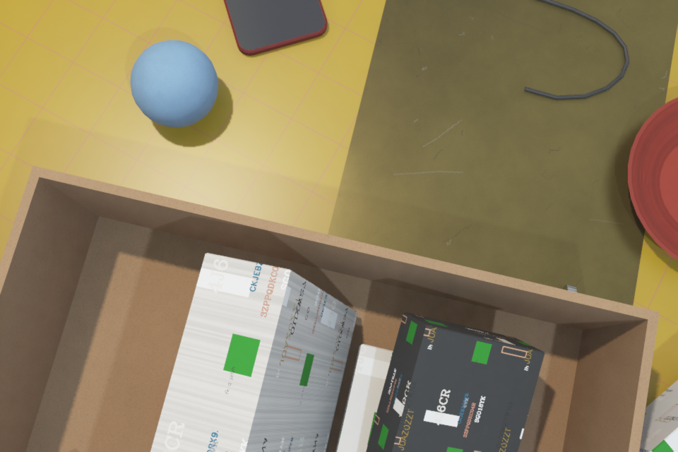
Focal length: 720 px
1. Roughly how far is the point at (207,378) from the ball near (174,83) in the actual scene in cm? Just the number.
24.1
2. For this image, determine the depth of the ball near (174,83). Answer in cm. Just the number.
52.5
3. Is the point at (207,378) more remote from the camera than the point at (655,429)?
no
